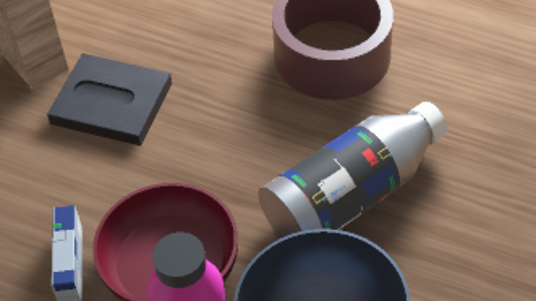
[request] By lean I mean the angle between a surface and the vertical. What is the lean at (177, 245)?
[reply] 90°
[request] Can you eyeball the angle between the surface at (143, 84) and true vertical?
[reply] 90°
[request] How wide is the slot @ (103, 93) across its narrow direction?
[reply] 18 millimeters
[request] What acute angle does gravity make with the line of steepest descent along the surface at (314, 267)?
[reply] 35°
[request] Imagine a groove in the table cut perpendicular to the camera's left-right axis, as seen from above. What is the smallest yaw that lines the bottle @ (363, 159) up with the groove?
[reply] 57°
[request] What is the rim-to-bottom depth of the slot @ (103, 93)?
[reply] 4 millimeters
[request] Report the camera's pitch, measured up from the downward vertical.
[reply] 37°
